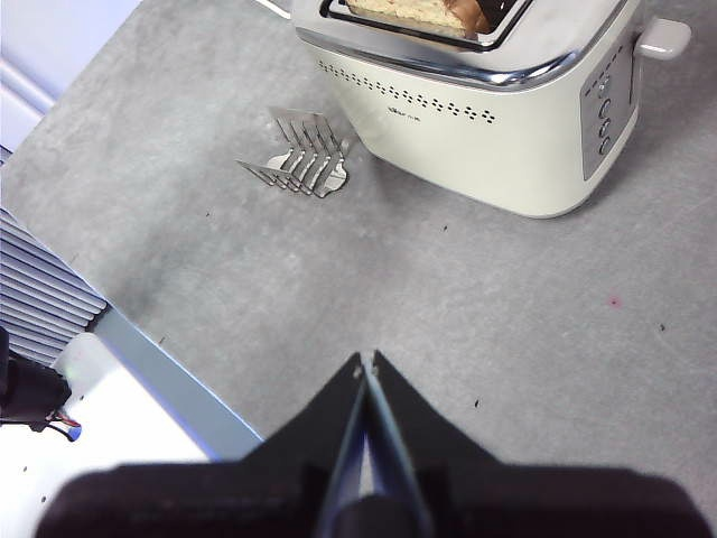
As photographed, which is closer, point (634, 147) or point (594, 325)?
point (594, 325)

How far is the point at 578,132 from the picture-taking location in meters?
0.343

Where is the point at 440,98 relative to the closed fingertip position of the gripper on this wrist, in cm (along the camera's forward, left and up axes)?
(21.9, -4.9, 14.4)

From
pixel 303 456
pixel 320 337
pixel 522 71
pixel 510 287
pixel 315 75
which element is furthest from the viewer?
pixel 315 75

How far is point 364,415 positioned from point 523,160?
0.294 m

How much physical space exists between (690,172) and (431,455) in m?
0.431

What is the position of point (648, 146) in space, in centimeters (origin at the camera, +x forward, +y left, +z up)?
(43.7, -24.1, 10.4)

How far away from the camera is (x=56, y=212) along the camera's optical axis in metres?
0.734

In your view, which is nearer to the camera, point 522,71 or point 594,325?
point 522,71

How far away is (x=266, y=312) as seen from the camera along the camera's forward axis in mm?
517

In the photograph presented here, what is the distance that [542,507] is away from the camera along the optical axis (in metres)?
0.053

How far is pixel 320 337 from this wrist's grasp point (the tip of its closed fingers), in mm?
362

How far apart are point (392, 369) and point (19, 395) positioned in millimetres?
551

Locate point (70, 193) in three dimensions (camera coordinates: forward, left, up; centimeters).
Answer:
(74.2, 43.5, 10.8)

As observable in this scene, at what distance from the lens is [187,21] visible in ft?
2.686

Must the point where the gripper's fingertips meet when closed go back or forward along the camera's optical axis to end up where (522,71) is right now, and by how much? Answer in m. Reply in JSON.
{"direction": "forward", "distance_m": 0.171}

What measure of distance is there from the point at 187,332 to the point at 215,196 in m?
0.173

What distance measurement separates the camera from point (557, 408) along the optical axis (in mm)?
378

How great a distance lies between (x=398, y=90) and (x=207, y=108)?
42.2 centimetres

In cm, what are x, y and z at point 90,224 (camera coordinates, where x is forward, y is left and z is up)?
(69.1, 37.7, 5.8)

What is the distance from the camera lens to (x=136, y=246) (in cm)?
63.7

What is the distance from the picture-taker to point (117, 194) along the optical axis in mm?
697

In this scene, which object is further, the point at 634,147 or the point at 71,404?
the point at 71,404

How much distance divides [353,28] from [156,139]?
0.452m

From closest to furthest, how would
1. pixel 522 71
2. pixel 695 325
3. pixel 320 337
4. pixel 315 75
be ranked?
pixel 522 71 → pixel 695 325 → pixel 320 337 → pixel 315 75

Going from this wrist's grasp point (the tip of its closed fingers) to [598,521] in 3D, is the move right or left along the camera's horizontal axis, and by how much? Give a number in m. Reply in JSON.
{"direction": "right", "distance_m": 0.023}

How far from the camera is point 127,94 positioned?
2.608 feet
